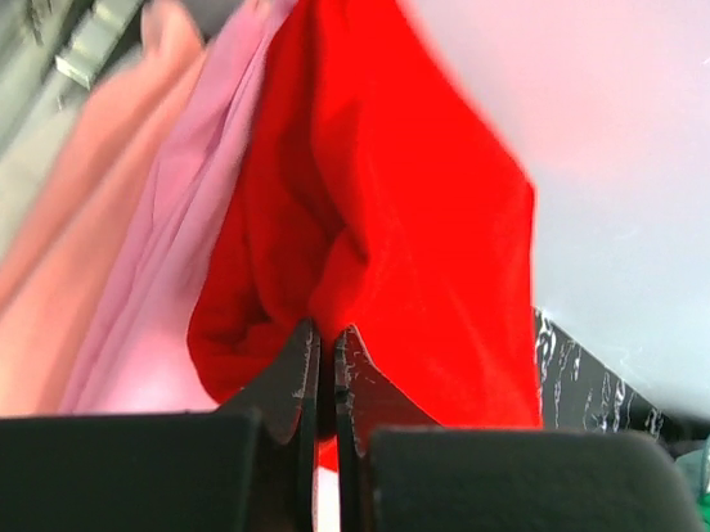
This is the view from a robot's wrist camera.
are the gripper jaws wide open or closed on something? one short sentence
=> The jaws are closed on a piece of red cloth.
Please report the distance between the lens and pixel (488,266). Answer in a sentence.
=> The depth is 24.3 cm.
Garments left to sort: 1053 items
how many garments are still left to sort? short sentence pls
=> There are 1053 items left to sort.
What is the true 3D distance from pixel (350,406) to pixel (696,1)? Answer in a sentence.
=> The distance is about 23.4 cm.
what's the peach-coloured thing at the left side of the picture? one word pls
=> Fabric
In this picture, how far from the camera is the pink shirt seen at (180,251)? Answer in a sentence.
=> That's 17.0 cm.
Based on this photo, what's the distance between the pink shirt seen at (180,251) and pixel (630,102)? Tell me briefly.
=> Roughly 24.3 cm in a straight line.
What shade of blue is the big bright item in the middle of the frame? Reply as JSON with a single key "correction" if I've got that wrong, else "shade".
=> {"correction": "The big bright item in the middle is red, not blue."}
